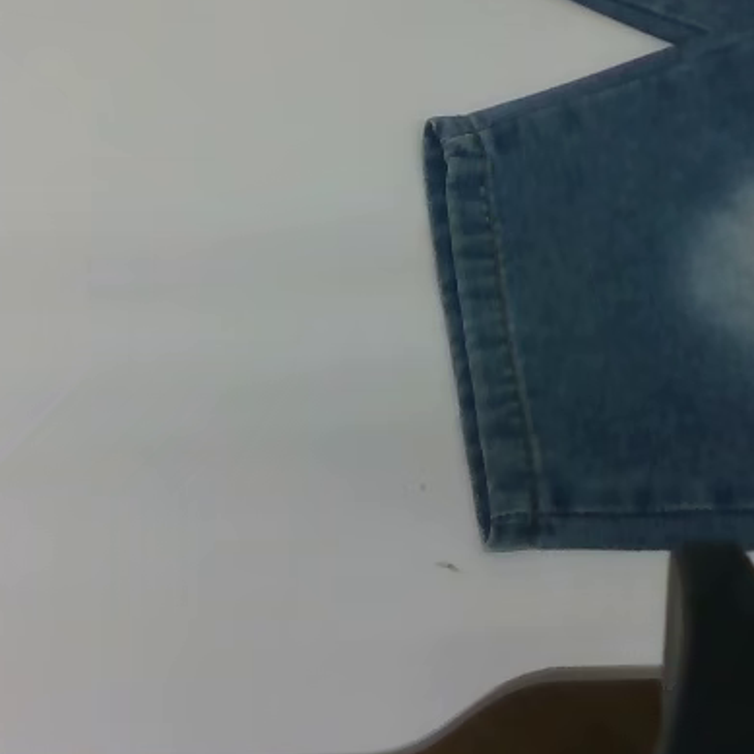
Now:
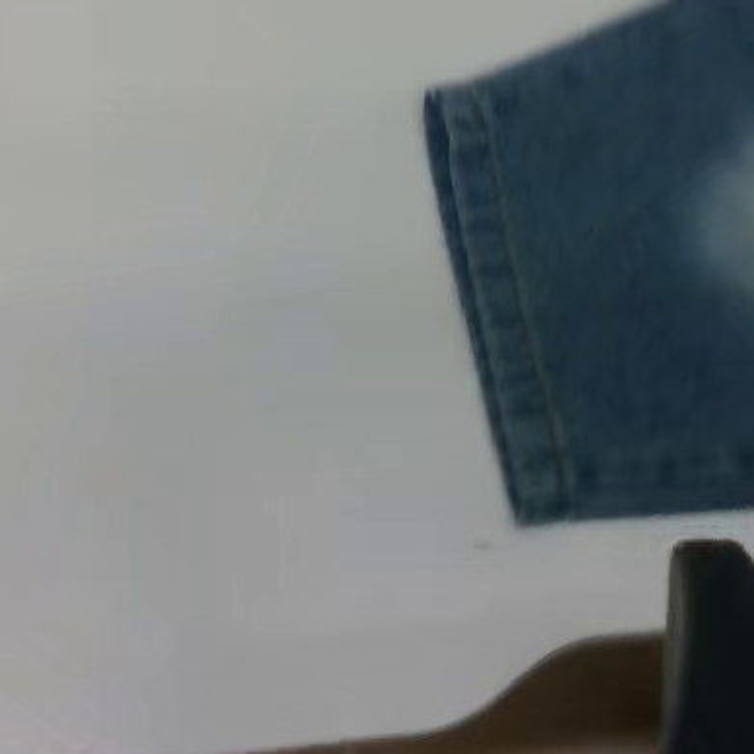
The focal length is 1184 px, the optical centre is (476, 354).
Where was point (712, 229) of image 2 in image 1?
[701, 270]
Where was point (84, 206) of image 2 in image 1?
[74, 205]
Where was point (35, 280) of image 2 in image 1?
[17, 273]
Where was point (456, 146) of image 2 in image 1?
[453, 174]
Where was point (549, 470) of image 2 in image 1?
[523, 492]
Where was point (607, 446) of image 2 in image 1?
[584, 474]
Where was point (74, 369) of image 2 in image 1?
[47, 362]
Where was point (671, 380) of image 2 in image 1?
[652, 414]
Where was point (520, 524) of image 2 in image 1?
[488, 547]
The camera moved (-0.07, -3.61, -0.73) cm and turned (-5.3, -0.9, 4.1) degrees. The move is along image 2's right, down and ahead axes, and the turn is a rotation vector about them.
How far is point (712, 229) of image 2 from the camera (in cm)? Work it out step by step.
In image 1: (701, 270)
Lens distortion: small
With the camera's turn undone = (701, 270) rotated by (5.3, 0.9, -4.1) degrees = (712, 142)
Disparity in y = 142 - 229 = -87 px
Pixels from centre = 142 - 354 = -212 px
Depth = (focal length * move down - pixels from centre * move ahead) / disparity = (1184 * (-3.61) - (-212) * (-0.73)) / (-87) = (-4274.24 - 154.76) / (-87) = -4429 / (-87) = 50.9 cm
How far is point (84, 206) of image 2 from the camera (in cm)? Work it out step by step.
In image 1: (74, 205)
Lens distortion: small
With the camera's turn undone = (74, 205) rotated by (5.3, 0.9, -4.1) degrees = (75, 122)
Disparity in y = 122 - 206 = -84 px
Pixels from centre = 122 - 354 = -232 px
Depth = (focal length * move down - pixels from centre * move ahead) / disparity = (1184 * (-3.61) - (-232) * (-0.73)) / (-84) = (-4274.24 - 169.36) / (-84) = -4443.6 / (-84) = 52.9 cm
